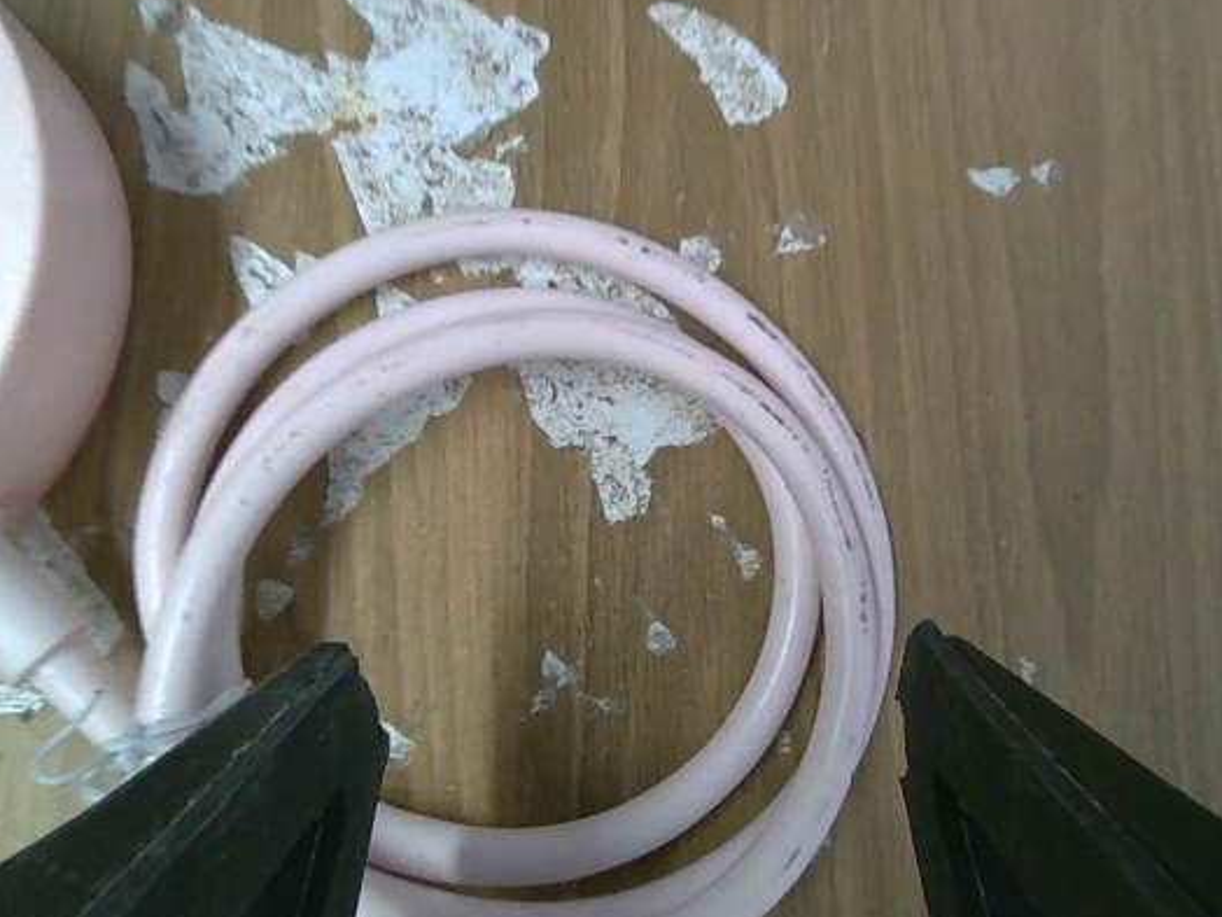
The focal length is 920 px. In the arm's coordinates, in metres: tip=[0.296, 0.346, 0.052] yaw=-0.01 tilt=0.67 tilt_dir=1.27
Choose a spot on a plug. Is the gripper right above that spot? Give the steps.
Plug: at (8, 220)
Where the gripper would land: (581, 649)
Error right in the image: about -0.070 m
Error up in the image: about 0.051 m
Image right, in the arm's axes = (cos(yaw), sin(yaw)) = (cos(-0.01), sin(-0.01)) = (1.000, -0.010)
Image up, in the arm's axes = (-sin(yaw), cos(yaw)) = (0.010, 1.000)
Move = error right * image right + error up * image up = -0.070 * (1.000, -0.010) + 0.051 * (0.010, 1.000) = (-0.069, 0.052) m
New position = tip + move = (0.296, 0.346) + (-0.069, 0.052) = (0.227, 0.398) m
Distance to move = sqrt((-0.069)^2 + 0.052^2) = 0.086 m
Lined up (within 0.02 m)? 0.086 >= 0.02, so no
